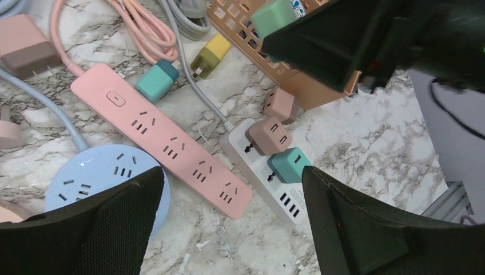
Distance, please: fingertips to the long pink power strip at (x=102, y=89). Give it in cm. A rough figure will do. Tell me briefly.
Approximately 19 cm.

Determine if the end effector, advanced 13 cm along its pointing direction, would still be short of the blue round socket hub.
no

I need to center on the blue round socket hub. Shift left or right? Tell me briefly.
Confirmed: left.

